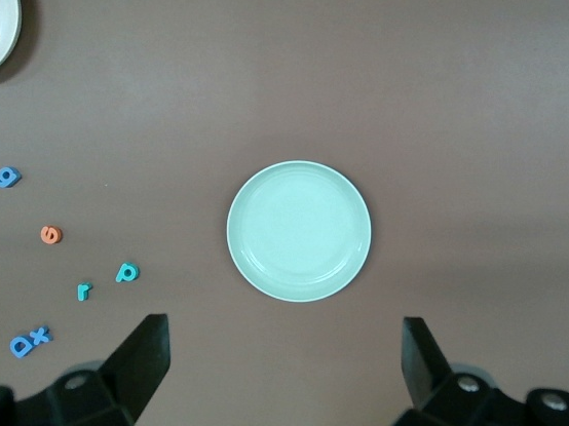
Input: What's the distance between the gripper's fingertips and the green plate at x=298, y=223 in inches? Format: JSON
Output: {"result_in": 15.7}
